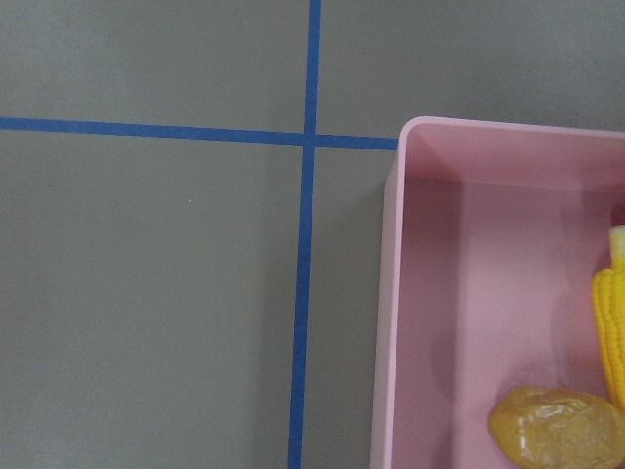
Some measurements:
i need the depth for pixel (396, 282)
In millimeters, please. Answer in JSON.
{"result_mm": 257}
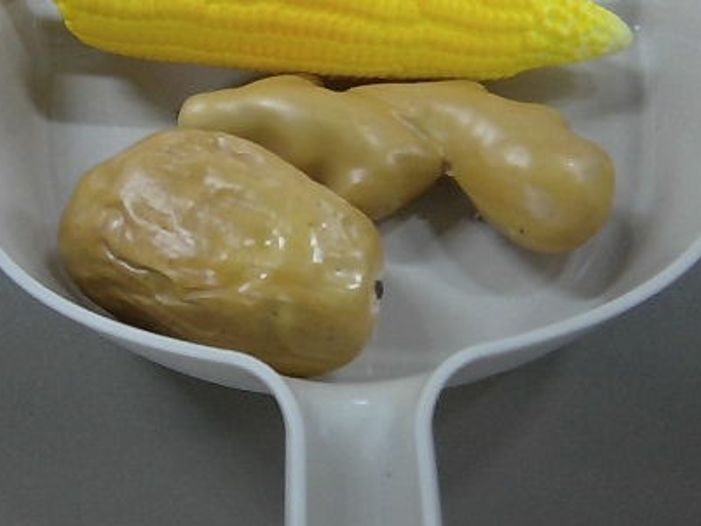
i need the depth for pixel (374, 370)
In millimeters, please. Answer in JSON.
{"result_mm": 240}
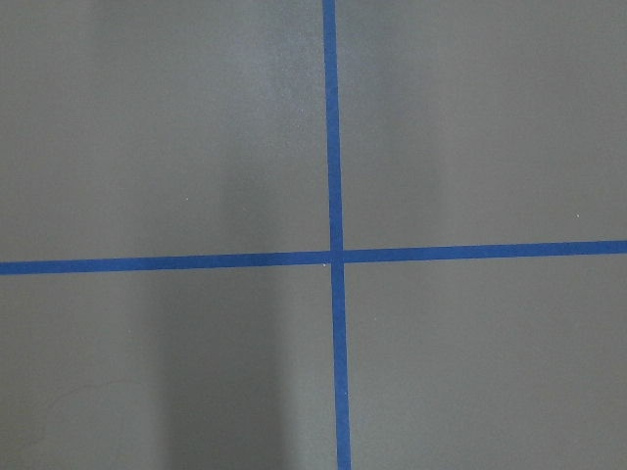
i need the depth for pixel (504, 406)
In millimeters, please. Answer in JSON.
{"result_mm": 336}
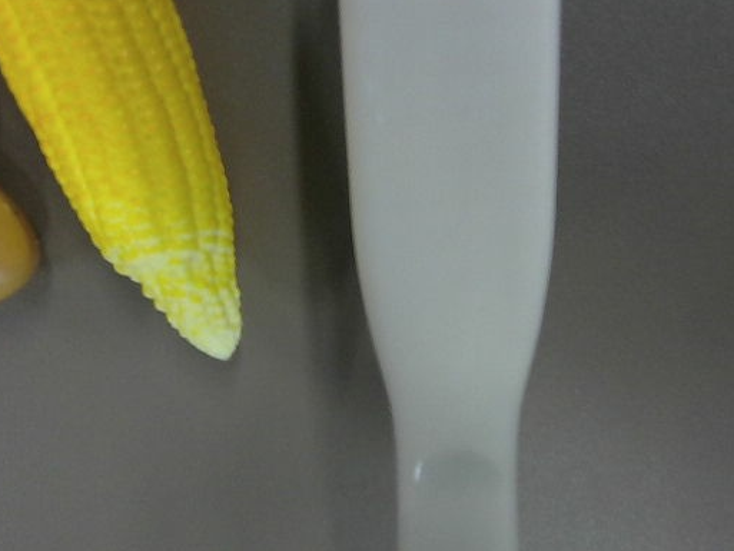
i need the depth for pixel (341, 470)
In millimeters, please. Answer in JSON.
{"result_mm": 226}
